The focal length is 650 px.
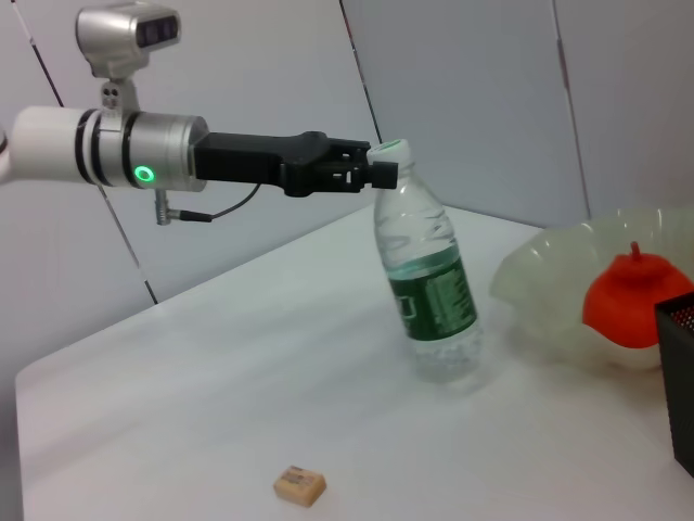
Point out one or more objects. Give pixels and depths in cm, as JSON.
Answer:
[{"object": "bottle", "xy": [428, 278], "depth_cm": 49.3}]

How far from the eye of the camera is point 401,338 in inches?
25.10

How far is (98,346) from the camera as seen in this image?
838mm

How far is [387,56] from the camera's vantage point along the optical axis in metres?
0.89

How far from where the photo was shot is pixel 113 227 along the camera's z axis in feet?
2.90

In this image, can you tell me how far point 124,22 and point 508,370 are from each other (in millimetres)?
383

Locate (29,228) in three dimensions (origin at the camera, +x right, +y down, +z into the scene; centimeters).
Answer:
(-40.7, -4.2, 83.2)

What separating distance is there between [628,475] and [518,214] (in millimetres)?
436

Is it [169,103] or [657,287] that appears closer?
[657,287]

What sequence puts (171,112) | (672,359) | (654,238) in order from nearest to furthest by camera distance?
1. (672,359)
2. (654,238)
3. (171,112)

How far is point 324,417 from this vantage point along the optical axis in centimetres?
55.6

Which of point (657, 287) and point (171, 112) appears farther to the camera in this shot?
point (171, 112)

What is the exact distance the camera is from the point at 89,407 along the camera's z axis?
697 millimetres

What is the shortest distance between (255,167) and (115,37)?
120 mm

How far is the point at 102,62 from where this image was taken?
0.43 metres

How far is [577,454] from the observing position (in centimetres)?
43.6

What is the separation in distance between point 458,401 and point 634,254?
17.4 cm

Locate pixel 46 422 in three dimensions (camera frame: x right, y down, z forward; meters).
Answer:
(-0.322, 0.168, 0.694)
